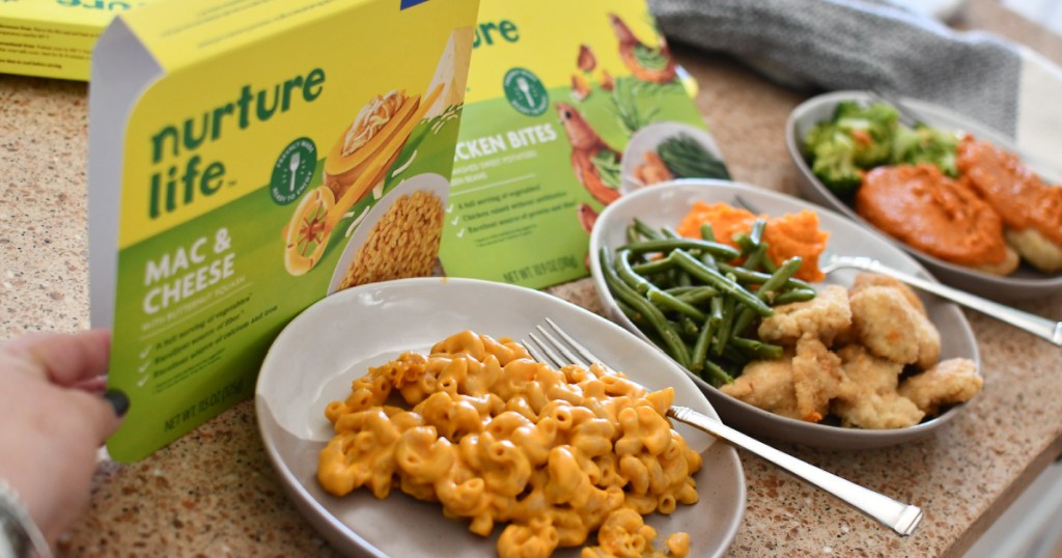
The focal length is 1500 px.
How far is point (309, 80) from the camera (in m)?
0.553
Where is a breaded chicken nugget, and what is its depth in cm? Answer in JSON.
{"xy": [809, 317], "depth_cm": 67.3}
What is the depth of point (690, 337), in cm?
68.3
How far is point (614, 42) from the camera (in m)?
0.820
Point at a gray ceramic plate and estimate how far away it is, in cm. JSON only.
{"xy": [841, 244], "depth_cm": 79.9}
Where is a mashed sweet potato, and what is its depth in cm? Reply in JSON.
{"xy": [775, 233], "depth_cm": 73.0}
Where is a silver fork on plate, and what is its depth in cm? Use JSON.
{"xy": [827, 480], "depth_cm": 58.8}
